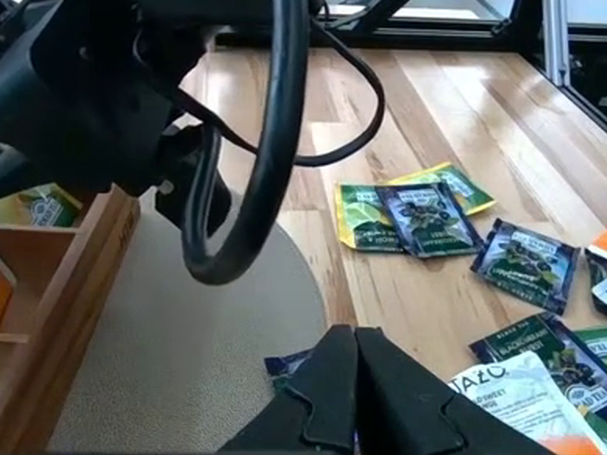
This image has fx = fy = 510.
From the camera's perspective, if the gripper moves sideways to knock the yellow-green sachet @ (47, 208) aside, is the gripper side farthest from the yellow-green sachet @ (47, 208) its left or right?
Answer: Right.
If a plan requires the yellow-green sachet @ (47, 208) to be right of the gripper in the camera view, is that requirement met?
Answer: No.
